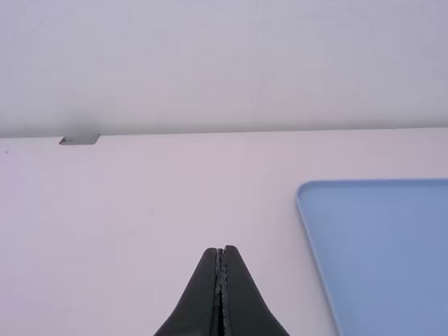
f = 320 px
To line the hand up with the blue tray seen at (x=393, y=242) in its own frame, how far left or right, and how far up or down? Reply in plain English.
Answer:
It's 192 mm right and 174 mm down.
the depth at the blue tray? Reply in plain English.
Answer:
The blue tray sits about 351 mm away.
